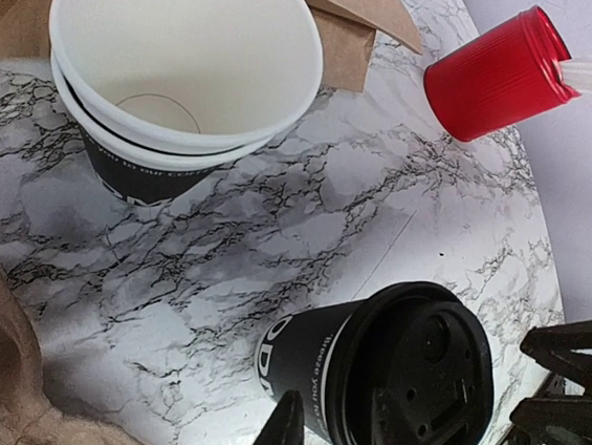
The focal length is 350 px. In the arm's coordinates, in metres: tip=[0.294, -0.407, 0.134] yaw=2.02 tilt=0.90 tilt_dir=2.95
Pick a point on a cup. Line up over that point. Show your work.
Cup: at (501, 79)
Spot straight below the gripper: (212, 354)
Gap right in the picture ≈ 0.230 m
Gap up in the picture ≈ 0.237 m
Picture right, in the arm's axes = (cos(yaw), sin(yaw)) = (cos(2.02), sin(2.02)) = (-0.434, 0.901)
Picture up, in the arm's axes = (-sin(yaw), cos(yaw)) = (-0.901, -0.434)
Move = gap right * picture right + gap up * picture up = 0.230 * (-0.434, 0.901) + 0.237 * (-0.901, -0.434) = (-0.313, 0.104) m
Goal = tip + move = (0.294, -0.407) + (-0.313, 0.104) = (-0.019, -0.303) m
Length of the move = sqrt((-0.313)^2 + 0.104^2) = 0.330 m
Already lined up (within 0.02 m)? 0.330 >= 0.02, so no
